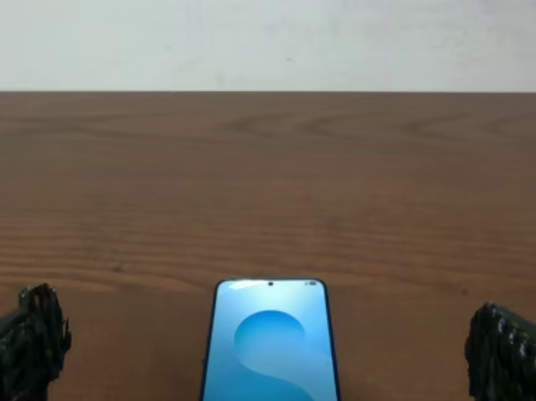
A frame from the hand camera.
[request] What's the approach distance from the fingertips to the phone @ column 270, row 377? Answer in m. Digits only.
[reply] 0.110
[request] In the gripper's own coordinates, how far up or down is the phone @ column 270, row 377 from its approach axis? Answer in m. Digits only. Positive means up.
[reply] -0.149
